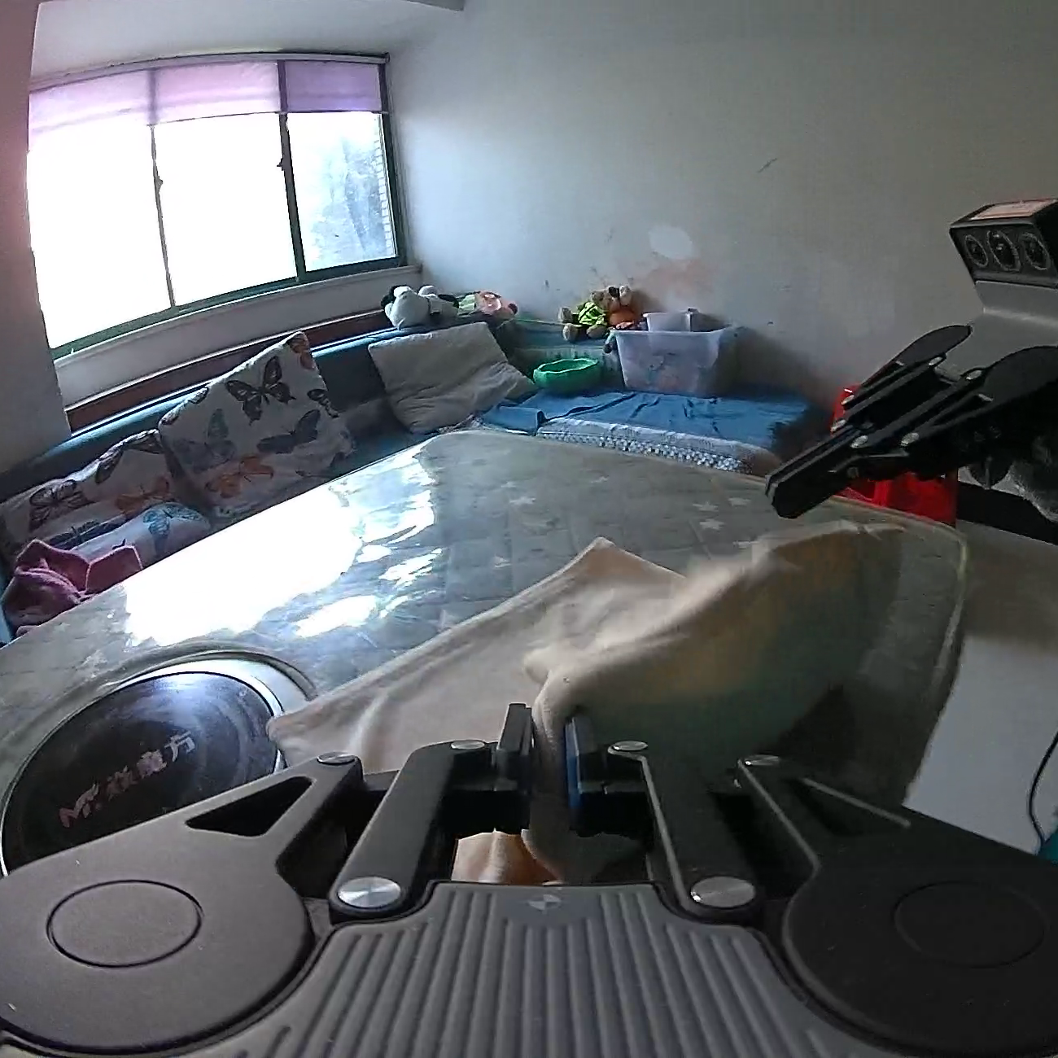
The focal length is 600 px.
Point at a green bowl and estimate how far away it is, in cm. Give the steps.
Pixel: (577, 373)
Edge pixels: (534, 381), (601, 371)
Size in pixels = sqrt((601 - 534)**2 + (381 - 371)**2) = 68 px
Real size ~ 25.9 cm
Distance from the camera = focal length * real size / size in pixels = 600 * 25.9 / 68 = 228.5 cm
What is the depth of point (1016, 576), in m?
1.489
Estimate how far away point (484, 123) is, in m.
2.224
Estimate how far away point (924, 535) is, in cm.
44.4
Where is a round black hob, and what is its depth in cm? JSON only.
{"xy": [175, 740], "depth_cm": 31.8}
